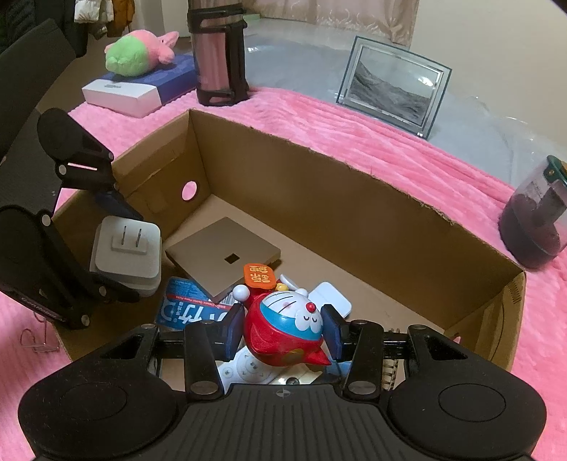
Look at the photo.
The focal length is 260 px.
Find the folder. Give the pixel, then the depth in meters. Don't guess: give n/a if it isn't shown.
n/a
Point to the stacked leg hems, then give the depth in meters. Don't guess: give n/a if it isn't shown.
n/a
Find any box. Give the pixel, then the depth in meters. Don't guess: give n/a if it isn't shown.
(355, 198), 0.20 m
